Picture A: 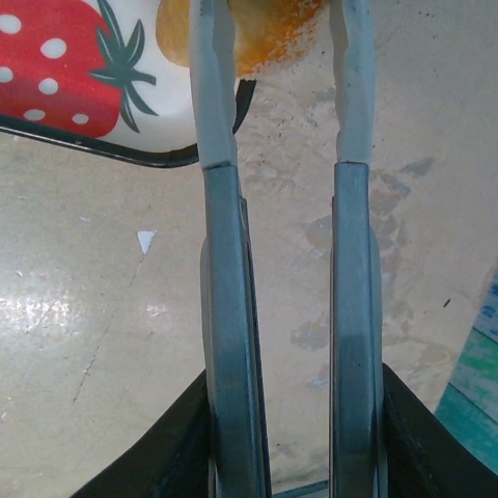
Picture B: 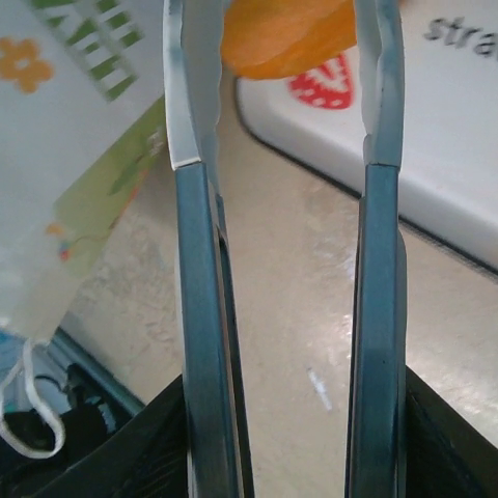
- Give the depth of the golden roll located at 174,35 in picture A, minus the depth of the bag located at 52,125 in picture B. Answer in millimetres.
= -46
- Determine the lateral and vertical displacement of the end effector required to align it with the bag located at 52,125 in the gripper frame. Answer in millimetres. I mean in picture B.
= left 129 and up 31
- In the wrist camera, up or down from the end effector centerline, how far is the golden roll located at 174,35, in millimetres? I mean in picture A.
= up 73
